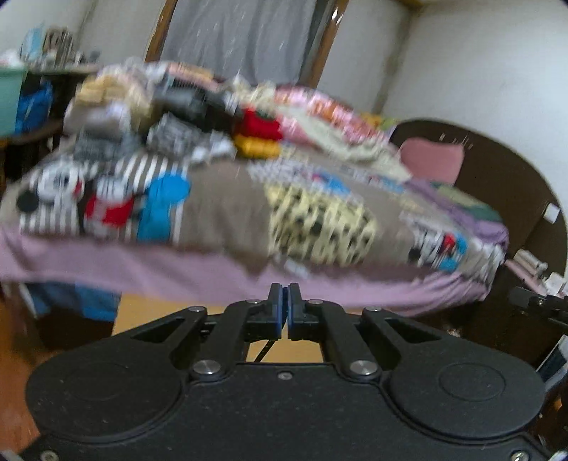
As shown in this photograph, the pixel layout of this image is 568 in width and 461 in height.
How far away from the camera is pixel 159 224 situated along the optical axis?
1.499 feet

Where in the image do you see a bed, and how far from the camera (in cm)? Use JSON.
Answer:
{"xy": [212, 276], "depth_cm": 52.9}

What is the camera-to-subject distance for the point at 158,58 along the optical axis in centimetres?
168.2

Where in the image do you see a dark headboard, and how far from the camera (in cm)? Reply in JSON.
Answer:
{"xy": [497, 170], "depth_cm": 119.1}

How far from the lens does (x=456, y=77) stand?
5.076 ft

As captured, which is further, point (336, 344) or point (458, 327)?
point (458, 327)

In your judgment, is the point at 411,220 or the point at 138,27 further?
the point at 138,27

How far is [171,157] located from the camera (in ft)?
1.742

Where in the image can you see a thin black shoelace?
(266, 349)

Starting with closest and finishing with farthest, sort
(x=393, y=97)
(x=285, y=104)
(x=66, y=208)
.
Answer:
(x=66, y=208) < (x=285, y=104) < (x=393, y=97)

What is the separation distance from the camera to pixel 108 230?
42.1 cm

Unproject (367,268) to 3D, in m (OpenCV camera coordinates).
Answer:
(0.229, 0.113, 0.712)

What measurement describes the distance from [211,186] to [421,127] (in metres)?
1.969

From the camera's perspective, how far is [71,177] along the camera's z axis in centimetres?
37.3

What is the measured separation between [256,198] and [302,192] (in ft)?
0.450

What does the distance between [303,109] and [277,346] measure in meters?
1.379

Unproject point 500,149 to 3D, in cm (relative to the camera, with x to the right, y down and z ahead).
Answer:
(135.2, -49.5, 120.0)

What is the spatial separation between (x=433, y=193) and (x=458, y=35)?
1.639m

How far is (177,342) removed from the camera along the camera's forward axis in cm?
6.9

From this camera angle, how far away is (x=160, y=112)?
522 millimetres
